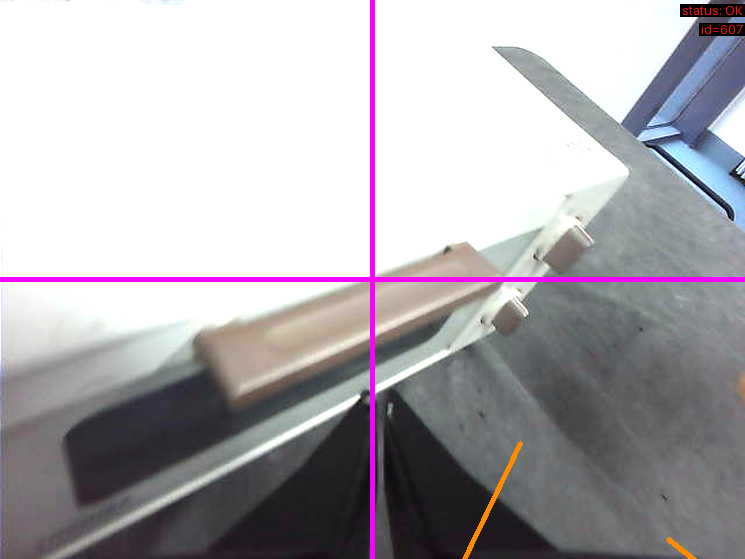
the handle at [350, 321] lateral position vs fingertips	1.1 centimeters to the left
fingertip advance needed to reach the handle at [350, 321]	6.3 centimeters
